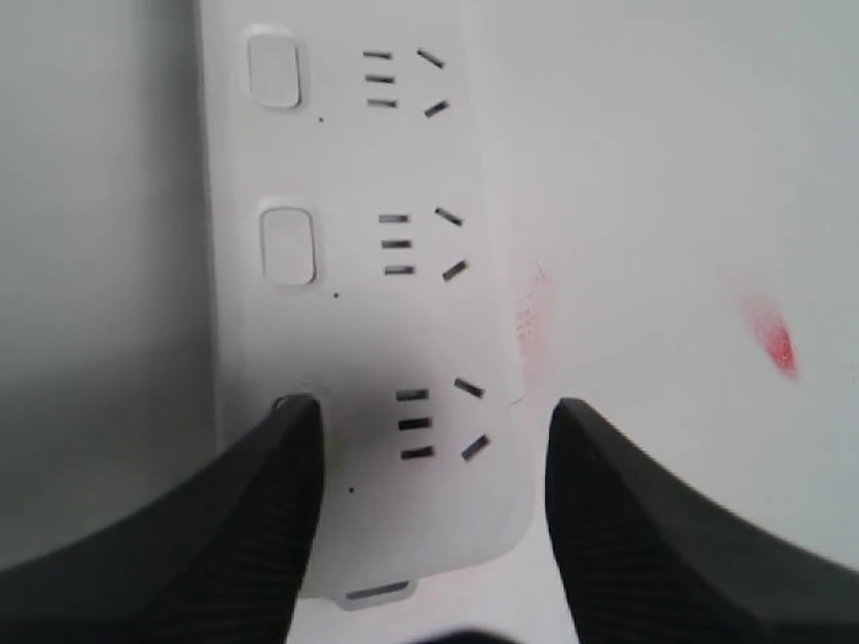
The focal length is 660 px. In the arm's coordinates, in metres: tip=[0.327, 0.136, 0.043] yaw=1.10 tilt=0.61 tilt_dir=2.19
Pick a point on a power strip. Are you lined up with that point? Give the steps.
Power strip: at (363, 301)
Going straight down, the gripper lands at: (392, 466)
Error right in the image ≈ -0.007 m
Error up in the image ≈ 0.037 m
Image right, in the arm's axes = (cos(yaw), sin(yaw)) = (cos(1.10), sin(1.10)) = (0.454, 0.891)
Image up, in the arm's axes = (-sin(yaw), cos(yaw)) = (-0.891, 0.454)
Move = error right * image right + error up * image up = -0.007 * (0.454, 0.891) + 0.037 * (-0.891, 0.454) = (-0.036, 0.011) m
Goal = tip + move = (0.327, 0.136) + (-0.036, 0.011) = (0.291, 0.147) m
Distance to move = sqrt((-0.036)^2 + 0.011^2) = 0.038 m
Lined up (within 0.02 m)? 0.038 >= 0.02, so no
